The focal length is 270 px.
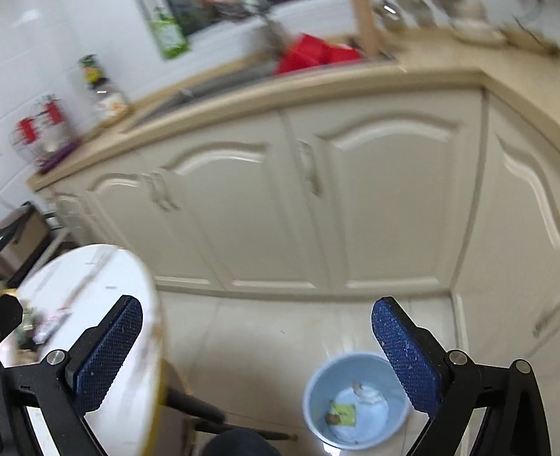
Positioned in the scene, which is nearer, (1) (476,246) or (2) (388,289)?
(1) (476,246)

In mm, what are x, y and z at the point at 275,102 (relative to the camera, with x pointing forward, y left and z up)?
(484, 5, 237)

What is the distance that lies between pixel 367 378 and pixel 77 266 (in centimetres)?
75.7

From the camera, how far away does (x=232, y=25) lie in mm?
854

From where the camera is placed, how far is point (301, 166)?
23.14 inches

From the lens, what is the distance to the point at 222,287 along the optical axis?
102.4 centimetres

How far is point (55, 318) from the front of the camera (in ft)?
0.968

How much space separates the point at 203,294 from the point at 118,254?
0.819 meters

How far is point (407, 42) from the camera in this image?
0.609 metres

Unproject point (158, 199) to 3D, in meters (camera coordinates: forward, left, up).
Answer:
(0.757, 0.359, 0.083)

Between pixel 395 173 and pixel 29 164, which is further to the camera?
pixel 29 164

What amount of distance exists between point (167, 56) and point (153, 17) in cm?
21.1

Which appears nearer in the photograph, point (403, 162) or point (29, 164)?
point (403, 162)

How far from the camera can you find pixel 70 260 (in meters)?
0.413

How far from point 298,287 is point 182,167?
21.03 inches

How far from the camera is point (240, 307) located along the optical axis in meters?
1.064

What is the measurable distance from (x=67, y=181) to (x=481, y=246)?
1352 mm

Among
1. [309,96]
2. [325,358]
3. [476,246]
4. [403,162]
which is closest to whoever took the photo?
[309,96]

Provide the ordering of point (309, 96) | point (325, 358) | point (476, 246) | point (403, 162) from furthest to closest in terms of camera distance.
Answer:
point (325, 358) → point (476, 246) → point (403, 162) → point (309, 96)

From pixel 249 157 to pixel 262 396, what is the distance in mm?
728

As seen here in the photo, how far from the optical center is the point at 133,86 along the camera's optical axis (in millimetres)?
1051

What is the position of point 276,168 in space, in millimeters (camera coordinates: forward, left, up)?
(604, 8, 132)

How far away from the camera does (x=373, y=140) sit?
50.7cm
